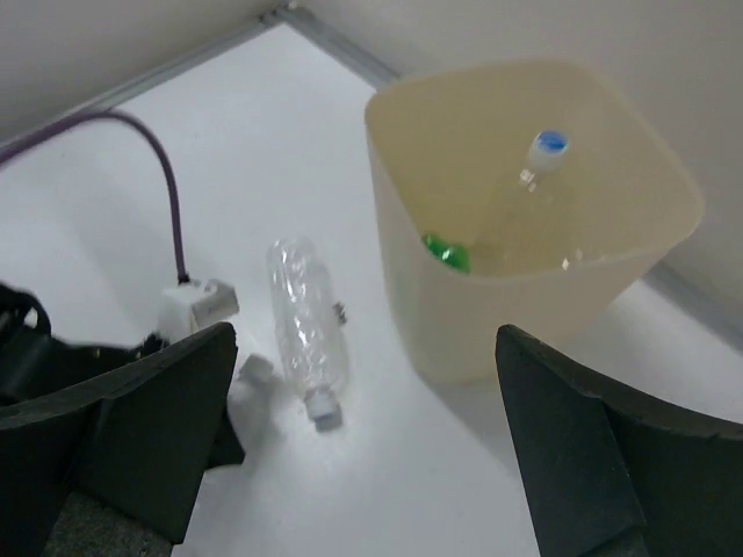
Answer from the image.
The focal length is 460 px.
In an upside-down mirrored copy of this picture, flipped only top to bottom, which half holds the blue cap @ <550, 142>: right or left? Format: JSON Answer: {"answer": "right"}
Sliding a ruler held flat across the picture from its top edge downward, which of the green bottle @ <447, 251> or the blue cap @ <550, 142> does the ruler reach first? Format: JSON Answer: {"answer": "the blue cap"}
